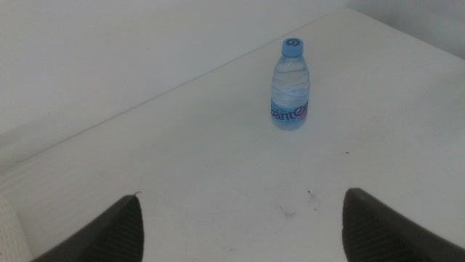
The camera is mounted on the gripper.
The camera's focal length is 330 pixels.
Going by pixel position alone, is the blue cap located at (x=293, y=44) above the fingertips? yes
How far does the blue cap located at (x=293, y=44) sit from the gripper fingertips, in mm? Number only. 404
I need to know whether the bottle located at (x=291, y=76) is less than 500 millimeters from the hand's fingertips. yes
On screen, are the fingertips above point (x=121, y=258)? yes
